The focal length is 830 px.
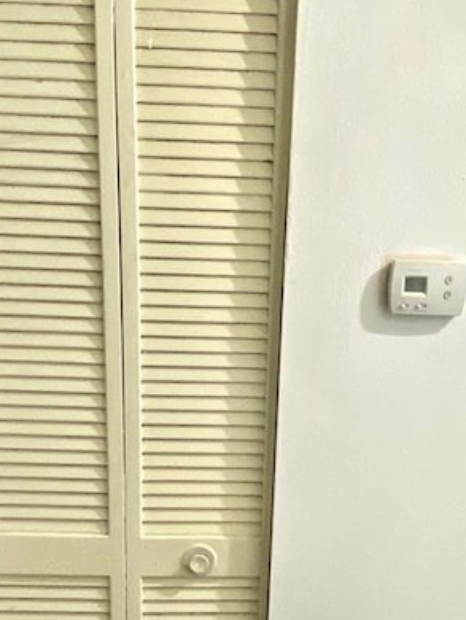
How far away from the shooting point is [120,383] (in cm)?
135

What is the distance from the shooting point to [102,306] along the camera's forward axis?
133 cm

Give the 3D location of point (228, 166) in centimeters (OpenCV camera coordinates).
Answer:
(-1, -22, 132)

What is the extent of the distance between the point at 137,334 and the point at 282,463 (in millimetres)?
314

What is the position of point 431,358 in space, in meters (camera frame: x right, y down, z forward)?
(0.32, 0.08, 1.33)

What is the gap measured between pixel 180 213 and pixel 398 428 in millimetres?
490

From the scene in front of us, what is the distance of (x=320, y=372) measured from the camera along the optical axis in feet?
4.35

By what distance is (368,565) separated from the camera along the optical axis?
1369 mm

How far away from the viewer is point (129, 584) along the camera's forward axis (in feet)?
4.61

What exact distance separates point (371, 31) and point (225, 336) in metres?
0.50

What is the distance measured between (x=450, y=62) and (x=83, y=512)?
0.92 meters

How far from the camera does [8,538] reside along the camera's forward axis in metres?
1.39

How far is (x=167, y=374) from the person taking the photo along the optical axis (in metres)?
1.35

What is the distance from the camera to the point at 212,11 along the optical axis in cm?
129

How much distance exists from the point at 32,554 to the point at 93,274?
492 mm

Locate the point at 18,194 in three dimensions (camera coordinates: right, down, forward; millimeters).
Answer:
(-327, -171, 1315)

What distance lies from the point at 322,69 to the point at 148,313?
0.45m

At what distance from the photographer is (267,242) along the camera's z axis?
4.38 ft
